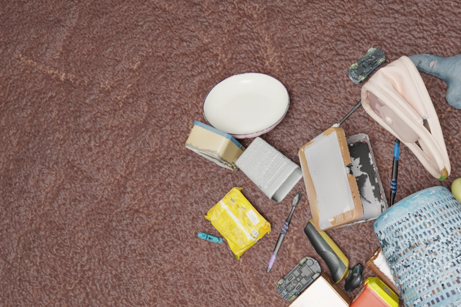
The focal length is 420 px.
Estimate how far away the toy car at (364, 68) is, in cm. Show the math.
Opposite edges: (350, 79), (382, 50)
True span across the line of sight: about 9.3 cm
Span in pixels = sqrt((382 - 350)^2 + (79 - 50)^2) = 43 px
Distance from the camera = focal length * true span / span in pixels = 420 * 9.3 / 43 = 90.8 cm
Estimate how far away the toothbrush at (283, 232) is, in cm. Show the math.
Opposite edges: (300, 192), (266, 272)
True span across the line of sight: about 18.8 cm
Span in pixels = sqrt((300 - 266)^2 + (272 - 192)^2) = 87 px
Distance from the camera = focal length * true span / span in pixels = 420 * 18.8 / 87 = 90.8 cm
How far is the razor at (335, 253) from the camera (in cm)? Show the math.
Opposite edges: (303, 230), (361, 282)
True span across the line of sight: about 16.1 cm
Span in pixels = sqrt((361 - 303)^2 + (282 - 230)^2) = 78 px
Distance from the camera = focal length * true span / span in pixels = 420 * 16.1 / 78 = 86.7 cm
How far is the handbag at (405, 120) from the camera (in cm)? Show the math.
Opposite edges: (379, 69), (441, 180)
True span across the line of sight: about 24.4 cm
Span in pixels = sqrt((441 - 379)^2 + (180 - 69)^2) = 127 px
Distance from the camera = focal length * true span / span in pixels = 420 * 24.4 / 127 = 80.7 cm
